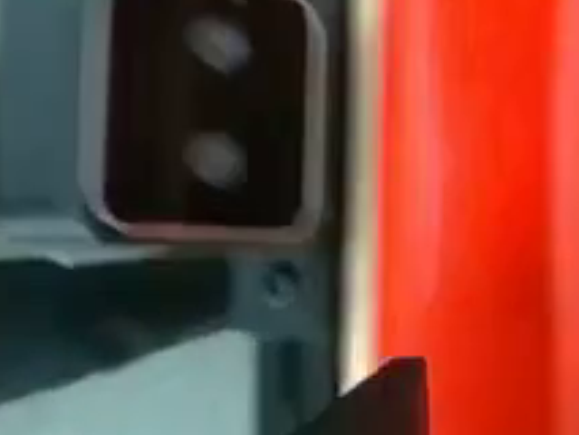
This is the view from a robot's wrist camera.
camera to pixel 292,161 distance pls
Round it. 15 cm
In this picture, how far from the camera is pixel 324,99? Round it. 16 cm
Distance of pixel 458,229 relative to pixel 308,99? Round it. 4 cm
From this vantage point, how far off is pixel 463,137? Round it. 13 cm
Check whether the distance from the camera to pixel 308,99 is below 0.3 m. Yep
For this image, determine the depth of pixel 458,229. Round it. 13 cm
